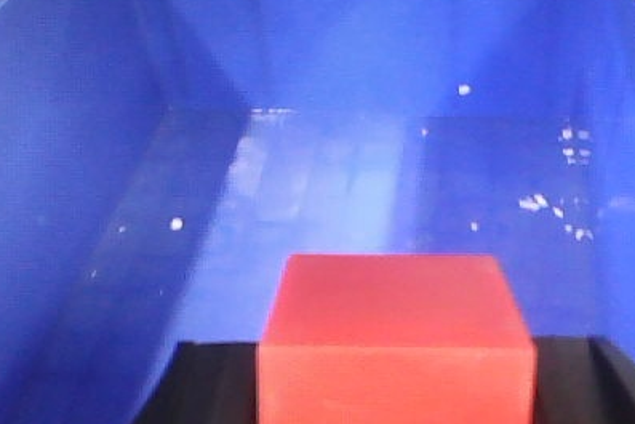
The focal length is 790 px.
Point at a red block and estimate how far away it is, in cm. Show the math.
Location: (395, 415)
Edge pixels: (258, 418), (531, 418)
Apparent size = 531 - 258 = 273 px
Real size ~ 3.6 cm
Distance = focal length * real size / apparent size = 790 * 3.6 / 273 = 10.4 cm
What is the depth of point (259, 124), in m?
0.599
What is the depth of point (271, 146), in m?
0.577
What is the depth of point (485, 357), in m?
0.101
